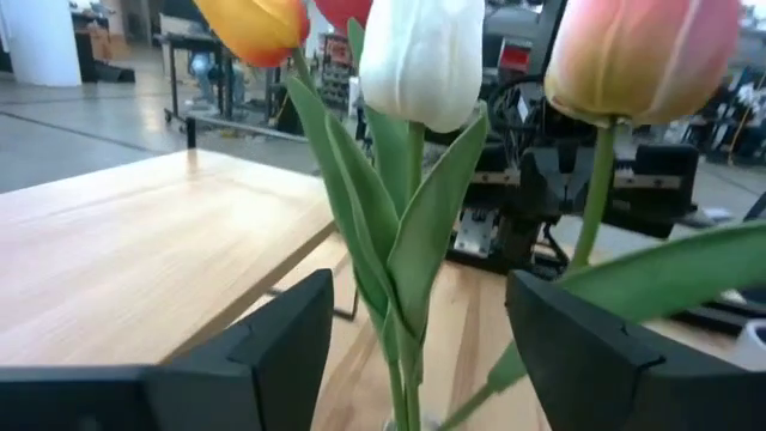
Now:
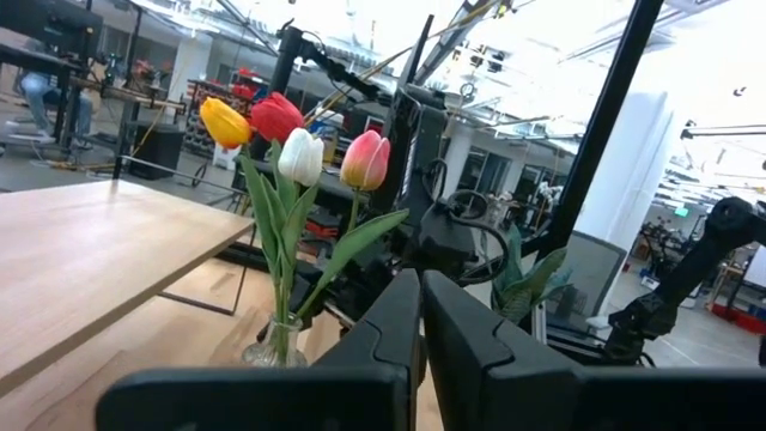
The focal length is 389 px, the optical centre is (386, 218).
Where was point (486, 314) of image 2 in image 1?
on the gripper
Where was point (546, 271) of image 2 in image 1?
out of view
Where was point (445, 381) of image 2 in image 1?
on the gripper
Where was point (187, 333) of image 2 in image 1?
hidden
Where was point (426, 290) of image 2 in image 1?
on the gripper
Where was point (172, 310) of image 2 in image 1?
hidden
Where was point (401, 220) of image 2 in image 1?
moved
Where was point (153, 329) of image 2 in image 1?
hidden
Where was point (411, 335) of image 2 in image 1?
on the gripper
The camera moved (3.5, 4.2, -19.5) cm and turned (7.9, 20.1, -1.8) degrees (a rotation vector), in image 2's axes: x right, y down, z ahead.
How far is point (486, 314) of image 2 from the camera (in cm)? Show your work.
Same point in image 1: it moves with the camera, so can't triangulate
Estimated depth ≈ 7.6 cm
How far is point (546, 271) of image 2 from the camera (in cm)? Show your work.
Same point in image 1: out of view, so can't triangulate
Estimated depth ≈ 58.2 cm
